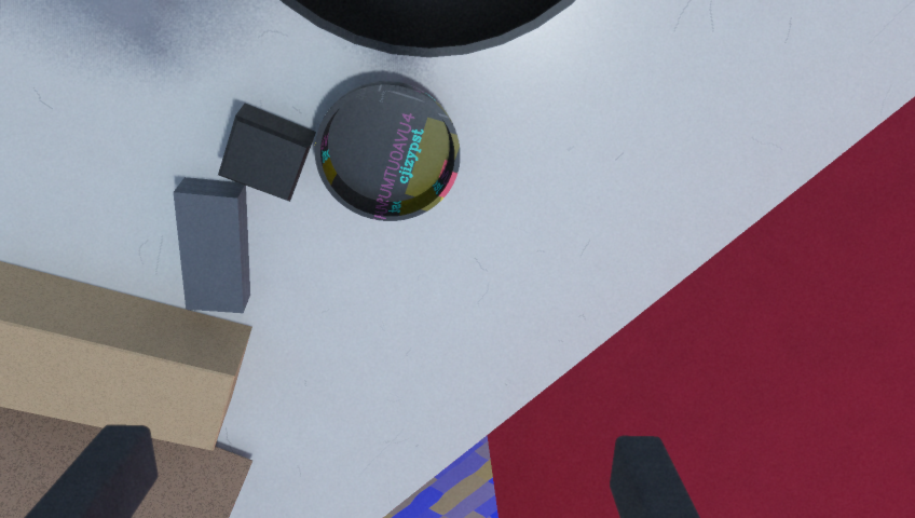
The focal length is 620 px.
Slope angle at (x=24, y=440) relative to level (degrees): 59
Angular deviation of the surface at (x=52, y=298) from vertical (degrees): 0
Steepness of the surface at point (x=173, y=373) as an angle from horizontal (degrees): 0
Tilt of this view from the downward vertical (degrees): 32
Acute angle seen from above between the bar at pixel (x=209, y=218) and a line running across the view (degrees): 82
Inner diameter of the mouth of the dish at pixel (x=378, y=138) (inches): 2
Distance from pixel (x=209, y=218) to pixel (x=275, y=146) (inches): 2
